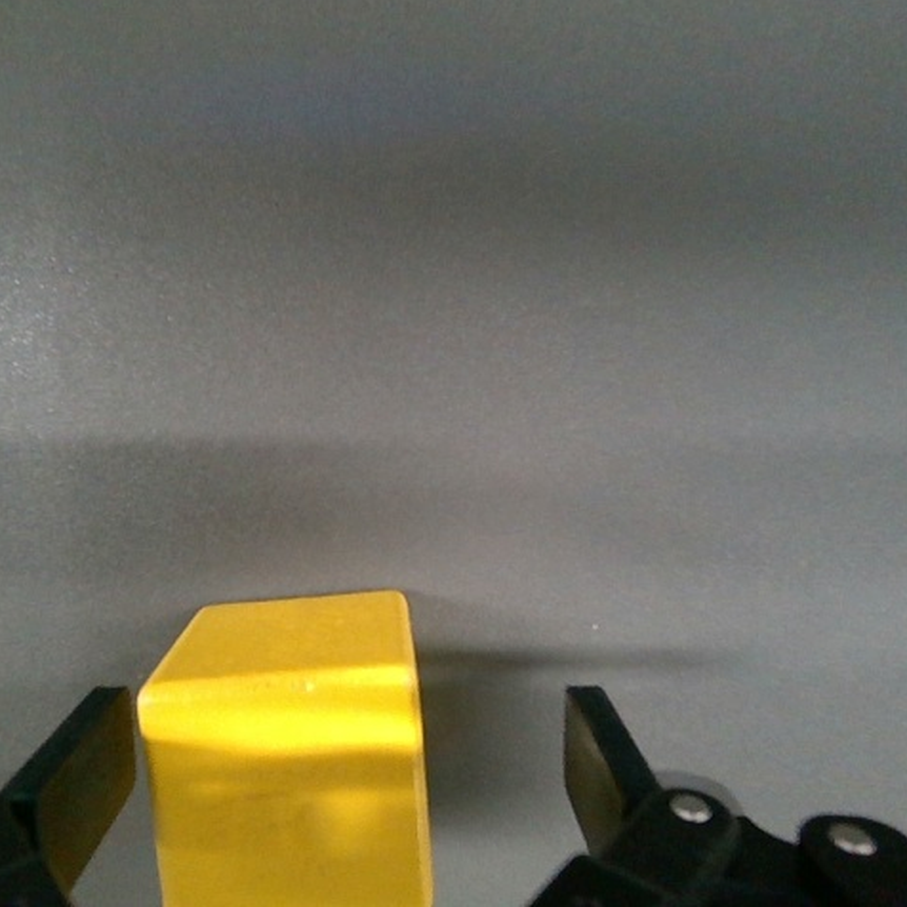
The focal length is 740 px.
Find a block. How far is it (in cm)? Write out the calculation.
Location: (282, 730)
Endpoints: (148, 769), (422, 747)
Apparent size = sqrt((422 - 148)**2 + (769 - 747)**2) = 275 px
Physical size ~ 4.6 cm
Depth = focal length * physical size / apparent size = 740 * 4.6 / 275 = 12.4 cm
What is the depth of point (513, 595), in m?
0.172
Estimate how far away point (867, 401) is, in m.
0.170
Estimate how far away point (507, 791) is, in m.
0.177
